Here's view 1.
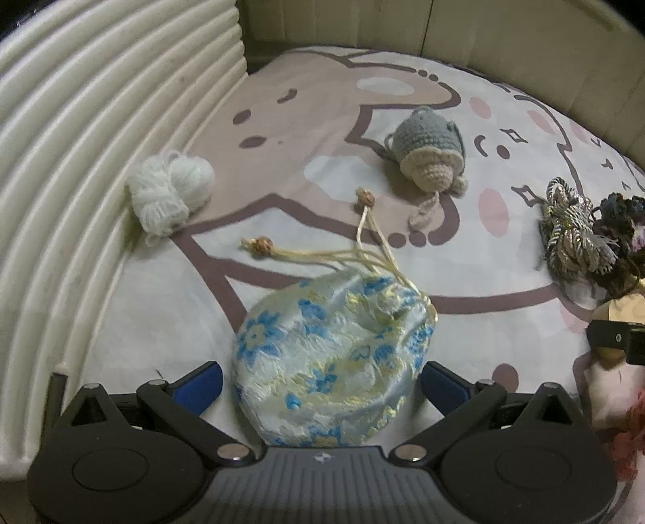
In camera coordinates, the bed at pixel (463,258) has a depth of 18.4 centimetres.
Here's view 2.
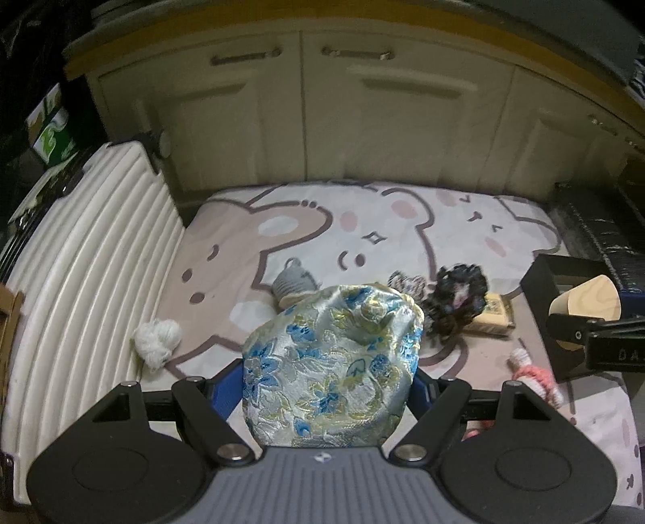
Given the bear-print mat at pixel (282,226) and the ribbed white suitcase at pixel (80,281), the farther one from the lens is the bear-print mat.
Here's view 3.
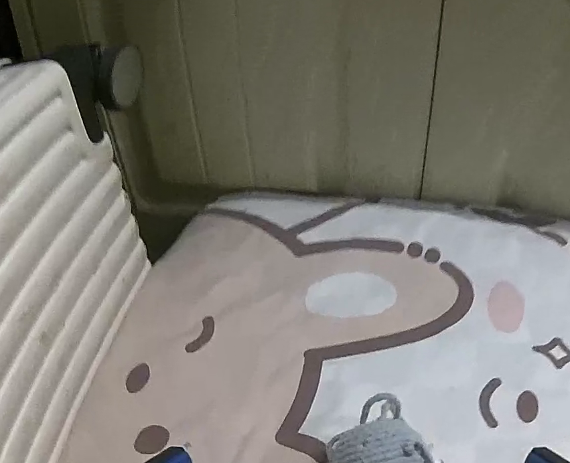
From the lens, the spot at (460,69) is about 35.3 centimetres away.
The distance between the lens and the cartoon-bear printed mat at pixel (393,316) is 33.9 centimetres.
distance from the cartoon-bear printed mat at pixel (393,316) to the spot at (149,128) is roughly 28.1 centimetres
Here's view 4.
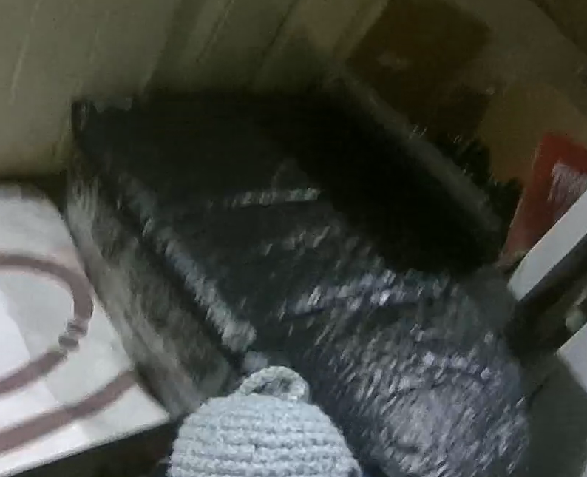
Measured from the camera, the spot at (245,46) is 41.0 centimetres away.
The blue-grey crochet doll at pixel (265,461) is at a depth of 11.8 centimetres.
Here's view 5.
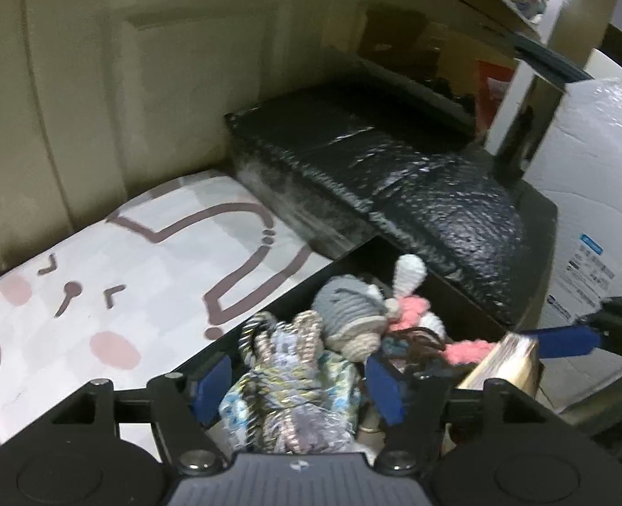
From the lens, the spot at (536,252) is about 28.8 centimetres away.
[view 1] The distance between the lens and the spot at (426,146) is 17.2 centimetres.
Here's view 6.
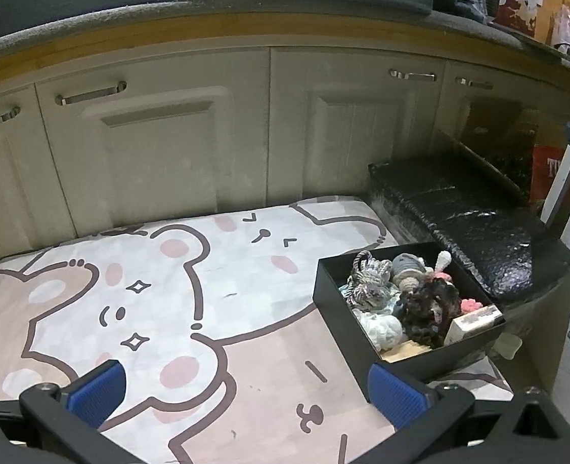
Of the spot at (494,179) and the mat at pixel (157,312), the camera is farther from the spot at (494,179).
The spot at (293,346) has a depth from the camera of 44.4 centimetres.
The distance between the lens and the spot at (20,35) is 35.0 centimetres.
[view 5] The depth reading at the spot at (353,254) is 25.8 centimetres.
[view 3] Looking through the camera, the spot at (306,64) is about 38.3 centimetres away.
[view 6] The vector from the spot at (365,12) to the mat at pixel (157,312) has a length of 53.4 centimetres.
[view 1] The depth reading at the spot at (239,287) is 17.6 centimetres.
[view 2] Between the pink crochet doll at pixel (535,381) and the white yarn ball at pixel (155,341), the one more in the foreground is the pink crochet doll.
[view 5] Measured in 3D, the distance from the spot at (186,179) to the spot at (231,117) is 8.9 centimetres.
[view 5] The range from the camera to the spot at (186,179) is 37.5 centimetres.
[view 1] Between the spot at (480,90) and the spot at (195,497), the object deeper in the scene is the spot at (480,90).
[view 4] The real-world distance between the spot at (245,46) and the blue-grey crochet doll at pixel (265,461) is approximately 35.5 centimetres.
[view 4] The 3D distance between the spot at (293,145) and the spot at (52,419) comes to 23.6 centimetres.
